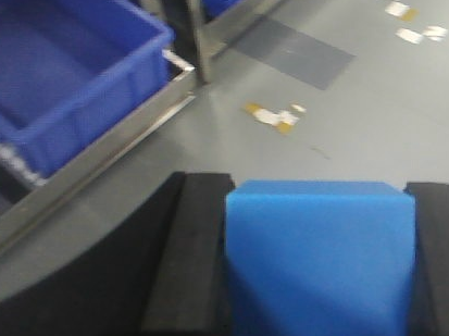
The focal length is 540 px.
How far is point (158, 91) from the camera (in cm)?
117.7
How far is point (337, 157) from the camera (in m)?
1.32
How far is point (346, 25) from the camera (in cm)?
164.9
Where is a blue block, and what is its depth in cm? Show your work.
Pixel: (321, 250)
Edges: (230, 283), (410, 285)
Size in pixels = √((410 - 230)² + (285 - 283)²) = 180 px
Physical size ≈ 3.5 cm
Depth = focal length × physical size / size in pixels = 540 × 3.5 / 180 = 10.5 cm
